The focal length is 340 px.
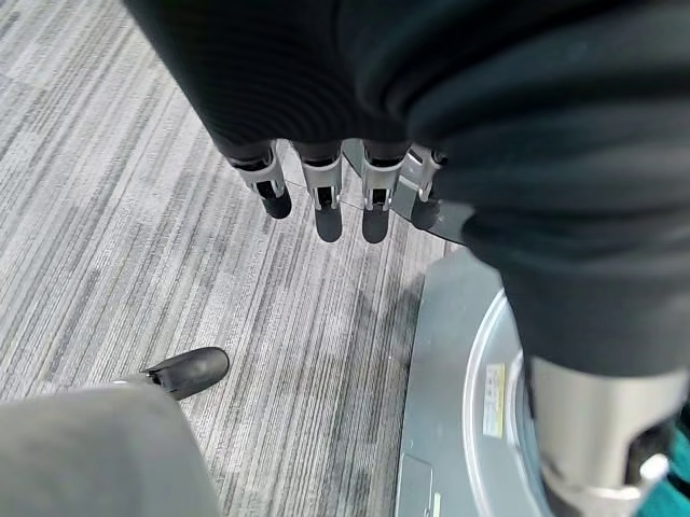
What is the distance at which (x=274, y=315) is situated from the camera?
57.7 cm

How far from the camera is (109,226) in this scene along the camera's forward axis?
528 millimetres

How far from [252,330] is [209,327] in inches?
2.61

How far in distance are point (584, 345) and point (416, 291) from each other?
0.619 m

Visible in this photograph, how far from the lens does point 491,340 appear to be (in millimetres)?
445

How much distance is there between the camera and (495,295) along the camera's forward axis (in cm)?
46.1

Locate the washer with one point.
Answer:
(453, 354)

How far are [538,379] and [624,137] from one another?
0.052m

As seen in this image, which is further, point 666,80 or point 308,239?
point 308,239

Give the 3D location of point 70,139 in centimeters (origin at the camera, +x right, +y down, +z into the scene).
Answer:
(-45.0, -22.4, 53.5)

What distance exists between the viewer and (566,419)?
0.244ft

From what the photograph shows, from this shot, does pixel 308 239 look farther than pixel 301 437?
Yes

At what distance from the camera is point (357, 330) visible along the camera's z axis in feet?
2.028

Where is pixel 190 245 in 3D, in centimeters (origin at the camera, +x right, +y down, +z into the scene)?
(-27.0, -5.7, 56.0)

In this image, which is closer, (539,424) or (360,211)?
(539,424)

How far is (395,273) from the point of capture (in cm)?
67.3

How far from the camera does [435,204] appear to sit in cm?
12.9

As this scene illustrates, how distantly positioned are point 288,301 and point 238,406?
184 mm
